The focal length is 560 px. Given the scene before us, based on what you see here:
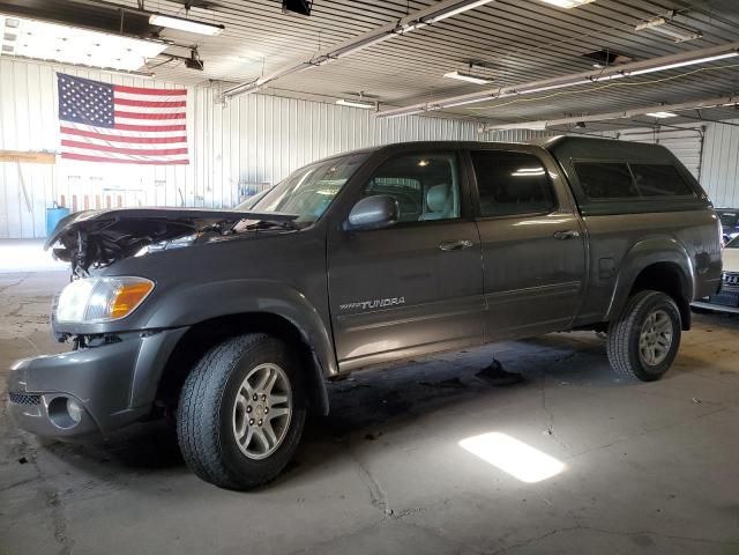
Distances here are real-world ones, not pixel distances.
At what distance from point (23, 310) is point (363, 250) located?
6319mm

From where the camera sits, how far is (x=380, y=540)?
96.7 inches

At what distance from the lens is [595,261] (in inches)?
165

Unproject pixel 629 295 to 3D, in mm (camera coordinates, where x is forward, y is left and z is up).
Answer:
(4645, -2163, -149)

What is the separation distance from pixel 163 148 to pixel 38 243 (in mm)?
3955

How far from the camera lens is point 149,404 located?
8.74 ft

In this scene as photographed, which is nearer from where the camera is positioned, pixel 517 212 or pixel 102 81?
pixel 517 212

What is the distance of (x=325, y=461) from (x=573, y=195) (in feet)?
8.68

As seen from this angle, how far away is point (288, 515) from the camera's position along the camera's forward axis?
266 centimetres

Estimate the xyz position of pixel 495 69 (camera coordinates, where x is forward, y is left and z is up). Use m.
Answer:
(13.07, -2.96, 4.85)

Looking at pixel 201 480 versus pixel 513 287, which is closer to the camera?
pixel 201 480

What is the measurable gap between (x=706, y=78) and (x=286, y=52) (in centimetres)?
989

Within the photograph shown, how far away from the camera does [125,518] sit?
260cm

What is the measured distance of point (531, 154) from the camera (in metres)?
4.14

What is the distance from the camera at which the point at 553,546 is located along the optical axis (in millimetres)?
2412

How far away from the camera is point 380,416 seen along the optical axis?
3945 mm

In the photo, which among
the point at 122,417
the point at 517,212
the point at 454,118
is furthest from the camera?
the point at 454,118

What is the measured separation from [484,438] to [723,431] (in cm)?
162

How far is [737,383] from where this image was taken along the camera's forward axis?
15.7ft

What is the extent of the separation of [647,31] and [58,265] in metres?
12.8

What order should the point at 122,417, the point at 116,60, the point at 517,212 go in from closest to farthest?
the point at 122,417, the point at 517,212, the point at 116,60

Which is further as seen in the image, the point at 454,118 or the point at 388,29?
the point at 454,118

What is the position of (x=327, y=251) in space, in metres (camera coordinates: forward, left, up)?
(3.06, 0.23, 0.14)
